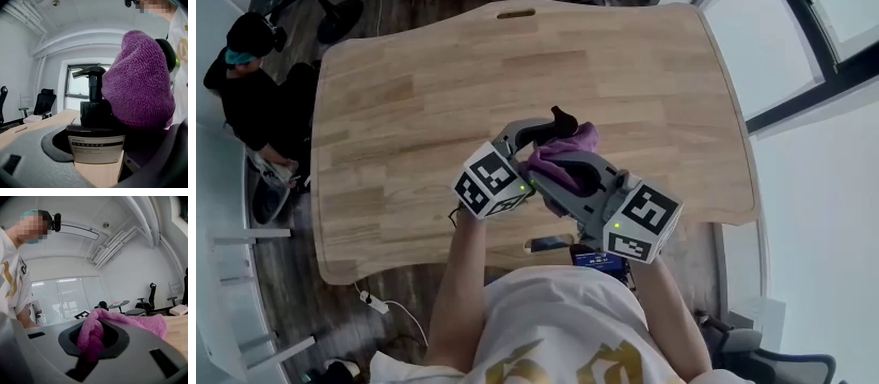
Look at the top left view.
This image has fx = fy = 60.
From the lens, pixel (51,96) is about 111.4 centimetres away.
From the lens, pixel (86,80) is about 141.0 centimetres away.
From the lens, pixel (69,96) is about 144.9 centimetres away.
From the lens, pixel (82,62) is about 132.8 centimetres away.
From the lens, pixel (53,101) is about 109.3 centimetres away.
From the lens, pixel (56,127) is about 33.7 centimetres away.
